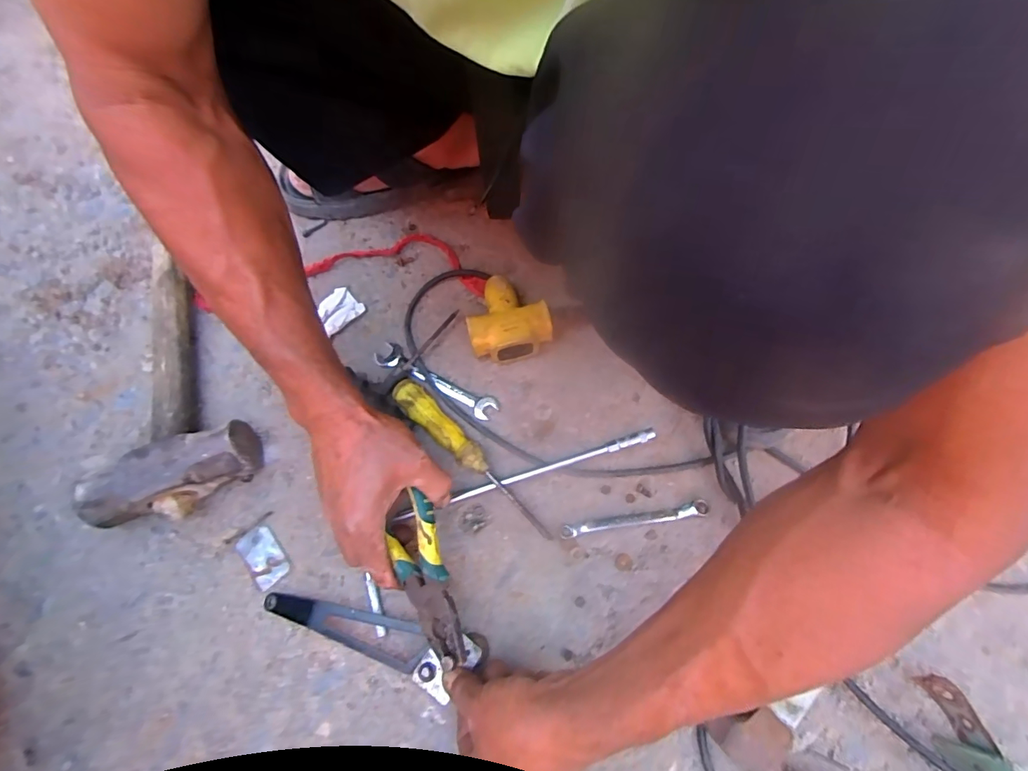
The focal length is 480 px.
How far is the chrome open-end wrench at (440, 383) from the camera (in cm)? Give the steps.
Edge pixels: (374, 353), (490, 415)
Actual span parallel to the image plane ≈ 13.4 cm
Span in the image = √((490 − 374)² + (415 − 353)²) = 132 px
Depth = focal length × actual span / span in the image = 480 × 13.4 / 132 = 48.7 cm
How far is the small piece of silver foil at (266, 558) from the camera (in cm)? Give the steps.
Edge pixels: (248, 530), (279, 581)
Actual span parallel to the image plane ≈ 5.4 cm
Span in the image = √((279 − 248)² + (581 − 530)²) = 60 px
Depth = focal length × actual span / span in the image = 480 × 5.4 / 60 = 43.2 cm
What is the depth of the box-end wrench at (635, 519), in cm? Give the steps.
Edge pixels: (561, 532), (708, 506)
Actual span parallel to the image plane ≈ 13.8 cm
Span in the image = √((708 − 561)² + (532 − 506)²) = 149 px
Depth = focal length × actual span / span in the image = 480 × 13.8 / 149 = 44.5 cm
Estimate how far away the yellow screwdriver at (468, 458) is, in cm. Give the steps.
Edge pixels: (395, 383), (552, 538)
Actual span parallel to the image plane ≈ 20.7 cm
Span in the image = √((552 − 395)² + (538 − 383)²) = 221 px
Depth = focal length × actual span / span in the image = 480 × 20.7 / 221 = 45.0 cm
